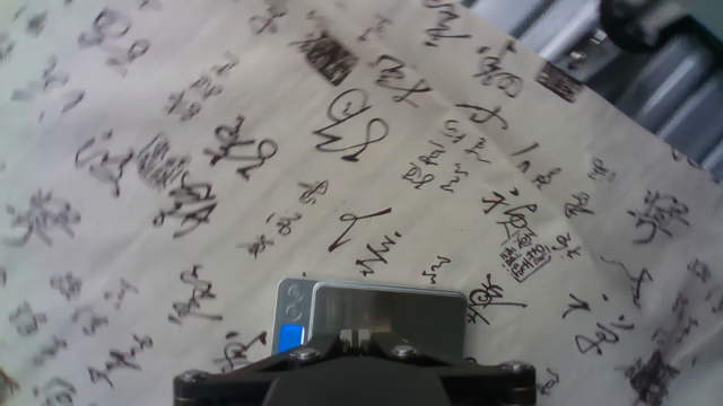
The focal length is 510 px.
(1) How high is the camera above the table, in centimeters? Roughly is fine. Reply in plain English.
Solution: It's 35 cm up.
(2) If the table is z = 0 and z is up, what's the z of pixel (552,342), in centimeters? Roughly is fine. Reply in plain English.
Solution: Its height is 0 cm.
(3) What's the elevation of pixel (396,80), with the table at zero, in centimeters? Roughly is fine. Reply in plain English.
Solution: It's 2 cm up.
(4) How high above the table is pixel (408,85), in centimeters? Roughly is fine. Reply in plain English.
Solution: It's 2 cm up.
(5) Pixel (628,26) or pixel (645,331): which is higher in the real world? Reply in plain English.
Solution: Pixel (628,26) is higher.
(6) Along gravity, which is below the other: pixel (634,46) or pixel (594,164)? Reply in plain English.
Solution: Pixel (594,164) is lower.
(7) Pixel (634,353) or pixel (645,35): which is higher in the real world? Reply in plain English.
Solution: Pixel (645,35) is higher.
